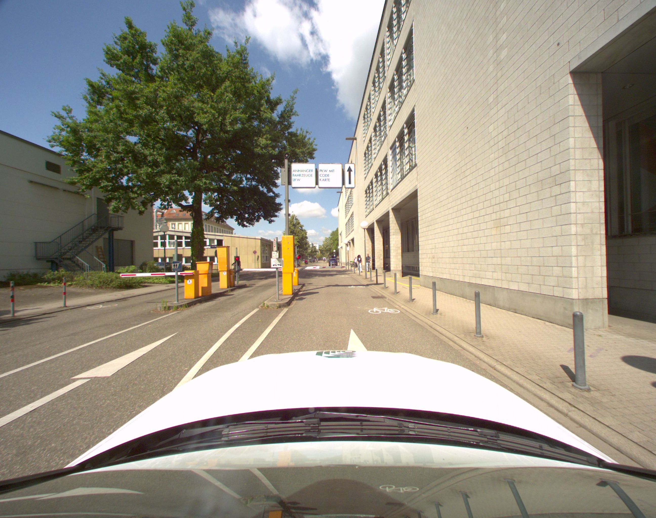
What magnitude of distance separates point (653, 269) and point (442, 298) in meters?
4.61

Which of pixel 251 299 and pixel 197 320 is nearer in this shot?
pixel 197 320

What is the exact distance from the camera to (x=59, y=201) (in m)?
16.4

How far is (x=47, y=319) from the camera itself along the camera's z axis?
699 cm

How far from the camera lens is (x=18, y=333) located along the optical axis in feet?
18.4

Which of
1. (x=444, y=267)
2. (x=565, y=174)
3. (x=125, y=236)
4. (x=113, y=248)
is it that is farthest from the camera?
(x=125, y=236)

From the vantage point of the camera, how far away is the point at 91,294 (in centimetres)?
1137

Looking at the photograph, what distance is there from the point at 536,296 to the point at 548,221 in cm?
162

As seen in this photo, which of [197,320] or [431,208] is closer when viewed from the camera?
[197,320]

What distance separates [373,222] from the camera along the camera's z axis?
76.7ft

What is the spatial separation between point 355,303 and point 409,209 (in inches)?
450

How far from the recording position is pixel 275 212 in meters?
24.9

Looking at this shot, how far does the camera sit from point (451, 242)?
9.00 meters

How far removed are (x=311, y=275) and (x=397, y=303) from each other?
13.6 metres

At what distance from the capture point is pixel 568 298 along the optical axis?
471 cm

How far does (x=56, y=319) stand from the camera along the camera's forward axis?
22.9 ft

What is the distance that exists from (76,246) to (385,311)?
71.3 ft

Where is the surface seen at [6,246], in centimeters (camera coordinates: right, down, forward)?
(-1802, -61, 1358)

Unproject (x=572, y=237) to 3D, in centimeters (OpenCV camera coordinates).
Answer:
(456, -37, 466)

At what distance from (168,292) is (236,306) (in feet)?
23.5

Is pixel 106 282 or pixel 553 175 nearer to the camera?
pixel 553 175

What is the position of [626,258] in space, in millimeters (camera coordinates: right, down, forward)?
(7093, 19, 5932)

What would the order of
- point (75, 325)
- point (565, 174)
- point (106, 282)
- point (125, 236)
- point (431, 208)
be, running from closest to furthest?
point (565, 174) < point (75, 325) < point (431, 208) < point (106, 282) < point (125, 236)
